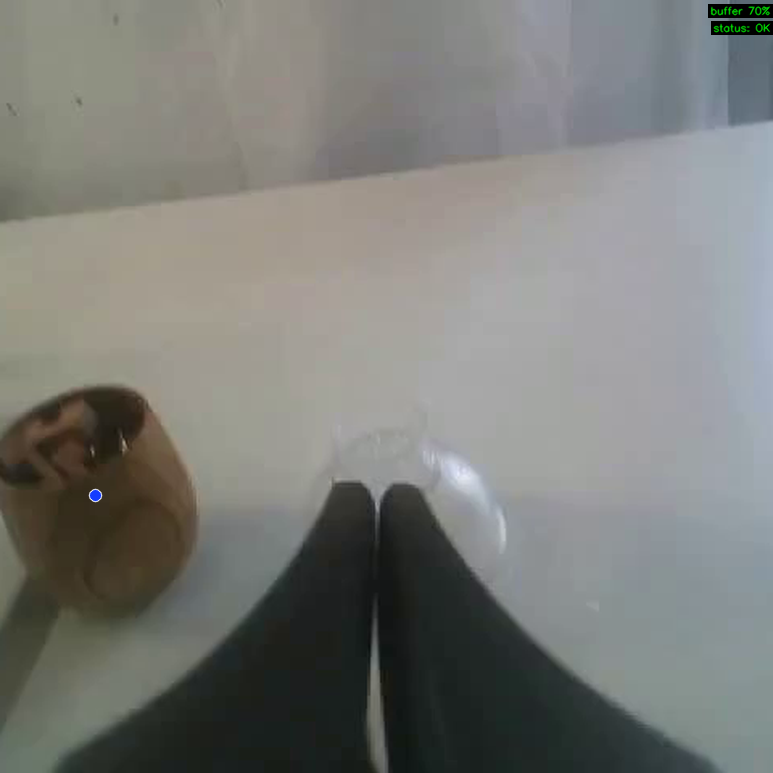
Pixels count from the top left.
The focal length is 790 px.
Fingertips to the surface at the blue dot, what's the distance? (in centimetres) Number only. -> 20.5
